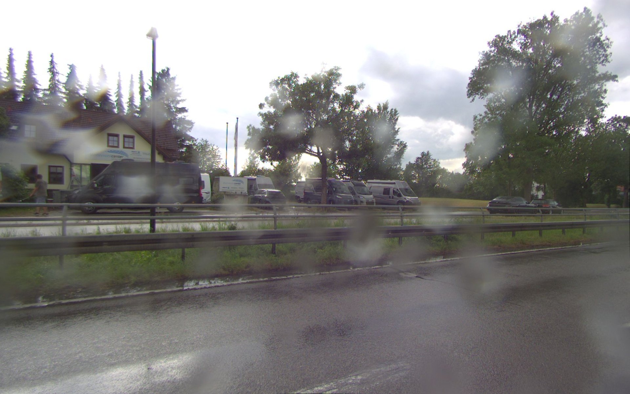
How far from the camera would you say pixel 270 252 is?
7496 mm

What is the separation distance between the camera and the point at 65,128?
26851 mm

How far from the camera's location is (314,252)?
7825mm

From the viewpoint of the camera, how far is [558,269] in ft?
22.8

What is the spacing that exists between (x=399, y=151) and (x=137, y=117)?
30039 millimetres

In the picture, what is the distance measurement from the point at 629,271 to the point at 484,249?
139 inches

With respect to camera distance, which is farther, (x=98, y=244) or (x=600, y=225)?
(x=600, y=225)

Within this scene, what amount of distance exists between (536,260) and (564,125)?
40950 millimetres

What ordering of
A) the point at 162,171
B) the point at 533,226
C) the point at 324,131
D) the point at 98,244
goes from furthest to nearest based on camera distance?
the point at 324,131, the point at 162,171, the point at 533,226, the point at 98,244

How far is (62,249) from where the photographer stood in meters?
5.37

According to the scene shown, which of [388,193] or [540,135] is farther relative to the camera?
[540,135]

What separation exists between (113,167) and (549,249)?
19.1m

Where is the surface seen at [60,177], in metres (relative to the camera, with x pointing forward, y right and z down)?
(25.89, -20.62, -1.72)

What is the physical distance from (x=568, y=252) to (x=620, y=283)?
4.09 metres

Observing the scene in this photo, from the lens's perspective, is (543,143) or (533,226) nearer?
(533,226)

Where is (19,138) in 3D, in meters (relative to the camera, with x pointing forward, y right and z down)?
(24.21, -22.31, -4.41)

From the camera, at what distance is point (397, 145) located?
136 ft

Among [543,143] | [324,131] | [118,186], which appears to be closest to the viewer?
[118,186]

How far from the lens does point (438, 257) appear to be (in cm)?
827

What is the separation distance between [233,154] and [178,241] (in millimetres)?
18401

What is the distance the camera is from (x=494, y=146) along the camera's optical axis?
1513 inches

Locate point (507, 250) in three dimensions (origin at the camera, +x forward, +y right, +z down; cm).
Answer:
(969, 570, 145)

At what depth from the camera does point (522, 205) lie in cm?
1328
